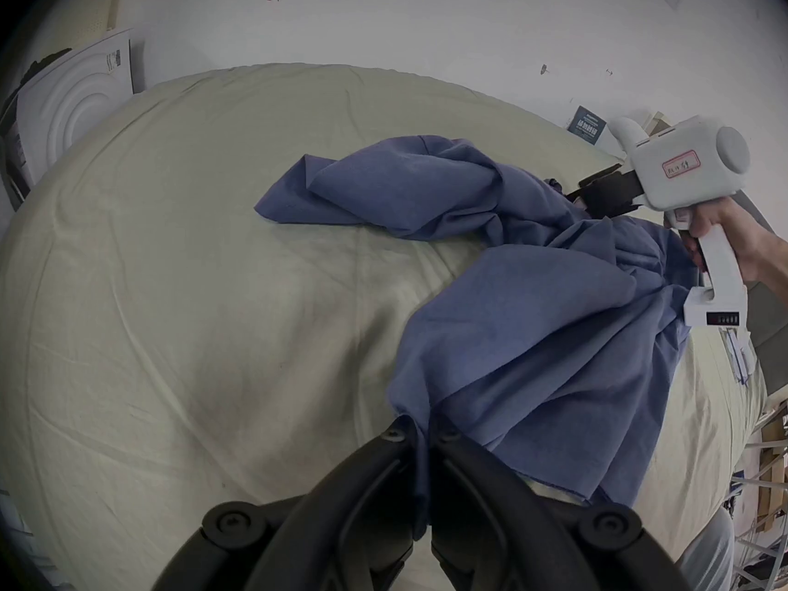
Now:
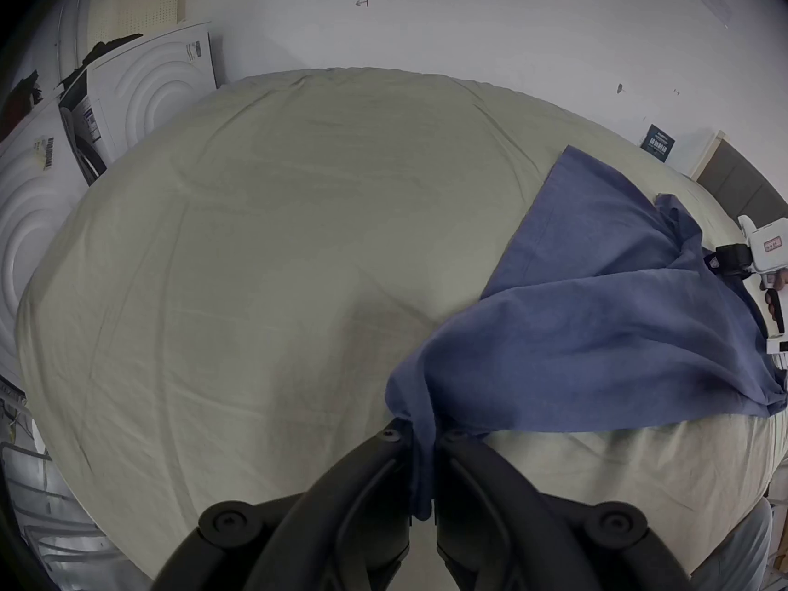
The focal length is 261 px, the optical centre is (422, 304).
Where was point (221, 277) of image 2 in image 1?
[55, 309]
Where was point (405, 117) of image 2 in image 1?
[250, 113]
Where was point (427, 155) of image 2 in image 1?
[236, 152]
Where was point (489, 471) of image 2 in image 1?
on the gripper
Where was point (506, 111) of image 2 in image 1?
[386, 92]
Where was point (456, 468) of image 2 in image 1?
on the gripper
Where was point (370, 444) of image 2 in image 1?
on the gripper
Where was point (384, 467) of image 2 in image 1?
on the gripper
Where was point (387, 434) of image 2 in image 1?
on the gripper
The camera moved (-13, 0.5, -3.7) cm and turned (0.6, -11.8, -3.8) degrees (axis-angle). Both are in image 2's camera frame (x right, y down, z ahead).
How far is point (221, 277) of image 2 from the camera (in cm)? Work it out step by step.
In image 1: (55, 309)
Lens distortion: too large to triangulate
Estimated depth ~ 14.6 cm
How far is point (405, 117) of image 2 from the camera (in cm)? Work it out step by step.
In image 1: (250, 113)
Lens distortion: too large to triangulate
Estimated depth ~ 30.9 cm
